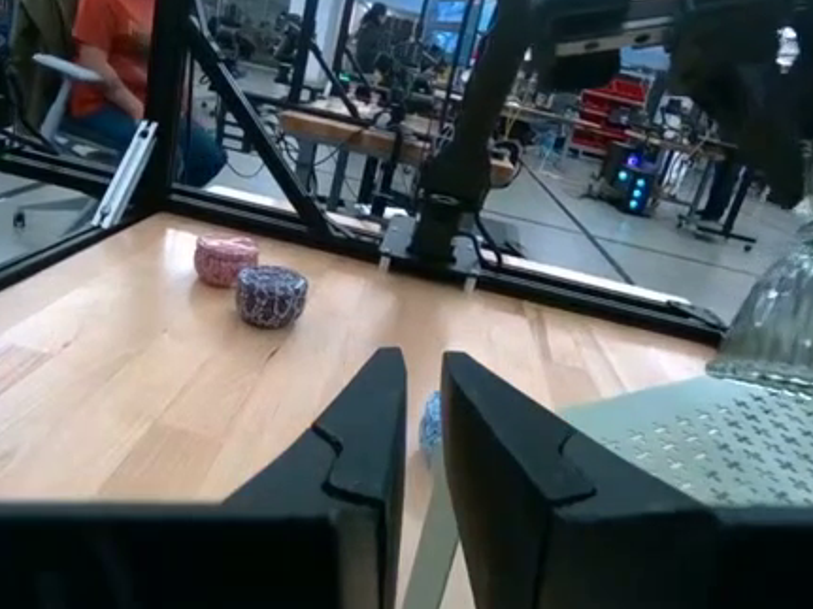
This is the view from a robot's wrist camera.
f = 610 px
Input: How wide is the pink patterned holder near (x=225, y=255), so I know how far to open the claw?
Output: 6.1 cm
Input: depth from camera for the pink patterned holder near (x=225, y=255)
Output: 58.9 cm
